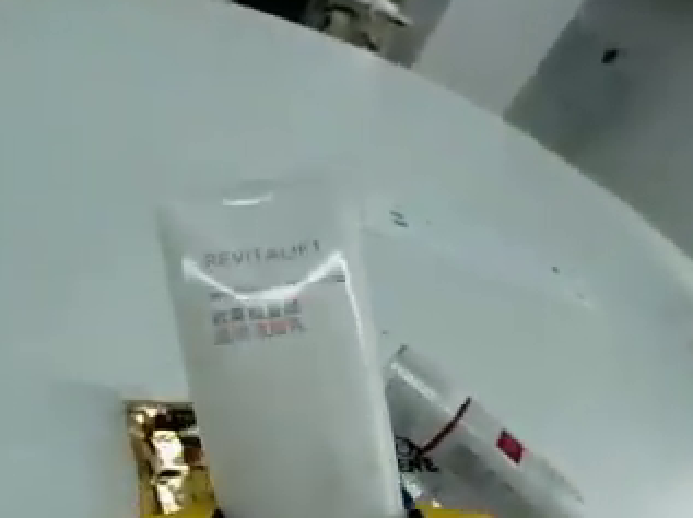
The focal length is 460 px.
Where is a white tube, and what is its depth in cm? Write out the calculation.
Location: (265, 267)
Endpoints: (213, 472), (389, 440)
Apparent span = √((389 - 213)² + (472 - 440)²) = 179 px
True span ≈ 3.9 cm
Depth = focal length · true span / apparent span = 460 · 3.9 / 179 = 10.0 cm
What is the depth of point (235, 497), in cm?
9.4
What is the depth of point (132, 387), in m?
0.172
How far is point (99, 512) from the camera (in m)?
0.136
